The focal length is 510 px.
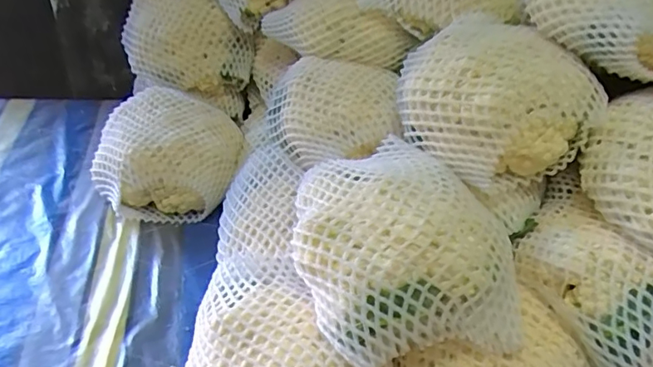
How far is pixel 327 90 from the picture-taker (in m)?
0.686

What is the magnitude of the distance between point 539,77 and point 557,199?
0.486 feet

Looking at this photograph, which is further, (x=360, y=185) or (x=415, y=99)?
(x=415, y=99)

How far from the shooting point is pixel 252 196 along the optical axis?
0.674 metres

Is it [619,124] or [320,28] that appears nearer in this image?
[619,124]

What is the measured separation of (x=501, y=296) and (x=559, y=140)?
18.5 cm

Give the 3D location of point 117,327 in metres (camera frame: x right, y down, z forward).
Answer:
(-0.249, 0.172, 0.610)

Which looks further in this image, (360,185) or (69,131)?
(69,131)

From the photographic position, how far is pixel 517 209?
567mm

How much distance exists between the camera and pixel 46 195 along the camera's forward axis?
0.811 m

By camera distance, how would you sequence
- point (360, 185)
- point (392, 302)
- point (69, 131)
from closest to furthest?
point (392, 302), point (360, 185), point (69, 131)

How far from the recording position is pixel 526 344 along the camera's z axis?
1.571 ft

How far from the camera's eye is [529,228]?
1.817ft

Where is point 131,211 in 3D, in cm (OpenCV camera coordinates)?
(-29.4, 4.2, 77.3)

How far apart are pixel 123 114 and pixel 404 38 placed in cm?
45.5

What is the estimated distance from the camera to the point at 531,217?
1.847 ft

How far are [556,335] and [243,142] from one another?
21.70 inches

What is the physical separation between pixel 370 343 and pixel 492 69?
308 millimetres

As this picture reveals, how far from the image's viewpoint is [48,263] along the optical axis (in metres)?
0.689

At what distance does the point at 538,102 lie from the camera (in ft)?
1.725

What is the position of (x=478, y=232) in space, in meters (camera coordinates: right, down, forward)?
(0.144, 0.046, 0.484)

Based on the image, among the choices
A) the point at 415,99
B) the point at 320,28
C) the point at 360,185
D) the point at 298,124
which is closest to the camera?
the point at 360,185

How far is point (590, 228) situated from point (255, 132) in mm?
515
